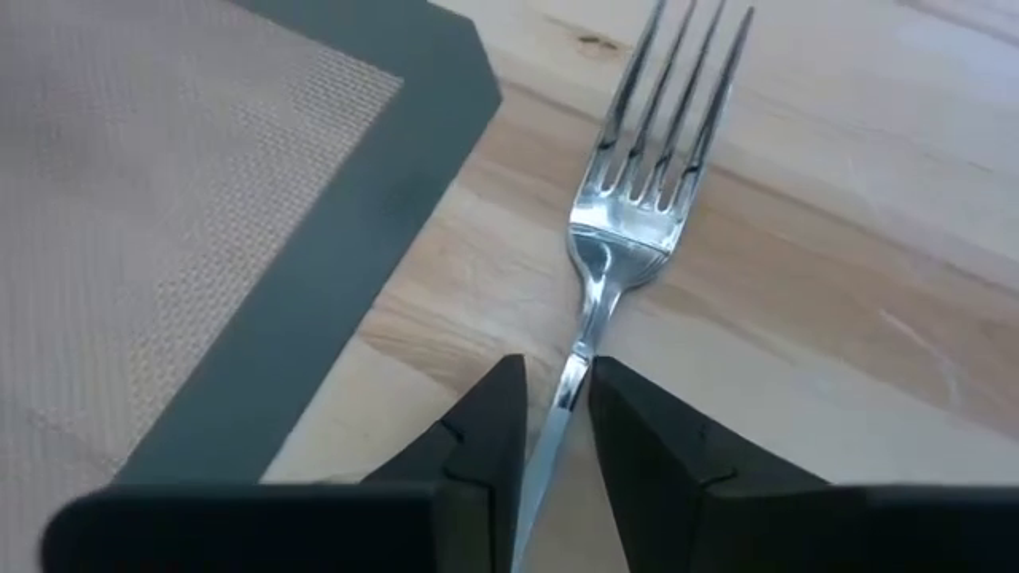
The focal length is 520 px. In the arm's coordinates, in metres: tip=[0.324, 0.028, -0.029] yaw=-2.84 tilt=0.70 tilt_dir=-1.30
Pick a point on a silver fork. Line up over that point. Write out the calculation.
Silver fork: at (623, 218)
Where the gripper would land: (561, 375)
Offset right in the image ≈ 0.011 m
Offset up in the image ≈ 0.027 m
Image right, in the arm's axes = (cos(yaw), sin(yaw)) = (cos(-2.84), sin(-2.84)) = (-0.955, -0.297)
Image up, in the arm's axes = (-sin(yaw), cos(yaw)) = (0.297, -0.955)
Move = offset right * image right + offset up * image up = 0.011 * (-0.955, -0.297) + 0.027 * (0.297, -0.955) = (-0.002, -0.029) m
Target = tip + move = (0.324, 0.028) + (-0.002, -0.029) = (0.322, -0.001) m
Distance to move = sqrt((-0.002)^2 + (-0.029)^2) = 0.029 m
Lined up already (within 0.02 m)? 0.029 >= 0.02, so no
